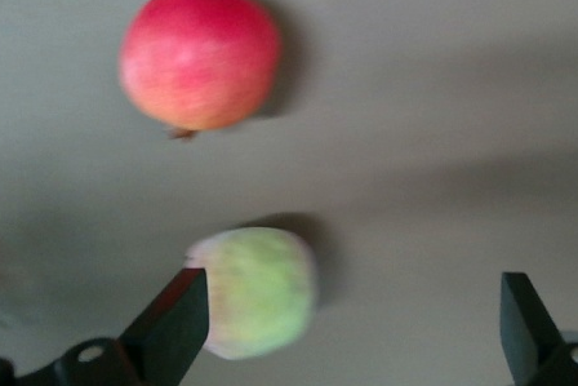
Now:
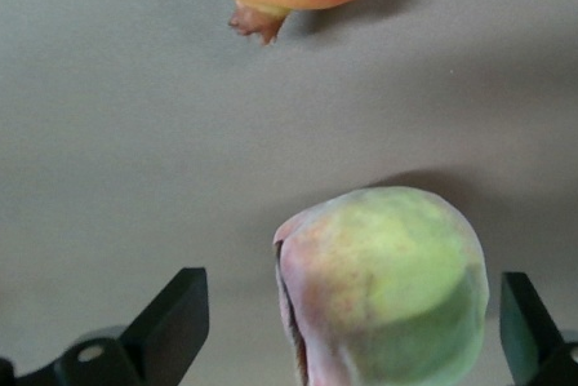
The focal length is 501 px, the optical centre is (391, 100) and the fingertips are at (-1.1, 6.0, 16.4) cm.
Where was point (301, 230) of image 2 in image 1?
[200, 252]
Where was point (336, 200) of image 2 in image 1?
[224, 234]
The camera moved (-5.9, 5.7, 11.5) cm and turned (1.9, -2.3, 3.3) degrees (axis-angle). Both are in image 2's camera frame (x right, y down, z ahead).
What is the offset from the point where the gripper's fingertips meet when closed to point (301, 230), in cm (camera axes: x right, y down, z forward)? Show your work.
In image 1: (200, 252)
Lens distortion: small
With the camera's turn undone = (200, 252) rotated by (-1.9, 2.3, -3.3) degrees = (230, 278)
Parallax in x = 230 − 301 = -71 px
Pixels from centre = 230 − 391 = -161 px
Depth = (focal length × move right − pixels from centre × move ahead) / parallax = (501 × (-5.9) − (-161) × 11.5) / (-71) = (-2955.9 − (-1851.5)) / (-71) = -1104.4 / (-71) = 15.6 cm
Right of the camera = (x − centre x) × depth / focal length = (301 − 391) × 15.6 / 501 = -2.8 cm
Down from the camera = (y − centre y) × depth / focal length = (230 − 100) × 15.6 / 501 = 4.0 cm
From the fingertips = (right, down, depth) − fingertips = (-2.8, 4.0, 15.6) − (-1.1, 6.0, 16.4) = (-1.7, -2.0, -0.8) cm
Is that point where the fingertips would close? no
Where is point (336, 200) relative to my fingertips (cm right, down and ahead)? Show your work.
In image 1: (224, 234)
Lens distortion: small
With the camera's turn undone = (224, 234) rotated by (-1.9, 2.3, -3.3) degrees = (253, 259)
Parallax in x = 253 − 336 = -83 px
Pixels from centre = 253 − 391 = -138 px
Depth = (focal length × move right − pixels from centre × move ahead) / parallax = (501 × (-5.9) − (-138) × 11.5) / (-83) = (-2955.9 − (-1587)) / (-83) = -1368.9 / (-83) = 16.5 cm
Right of the camera = (x − centre x) × depth / focal length = (336 − 391) × 16.5 / 501 = -1.8 cm
Down from the camera = (y − centre y) × depth / focal length = (200 − 100) × 16.5 / 501 = 3.3 cm
From the fingertips = (right, down, depth) − fingertips = (-1.8, 3.3, 16.5) − (-1.1, 6.0, 16.4) = (-0.7, -2.7, 0.1) cm
Is that point where the fingertips would close? no
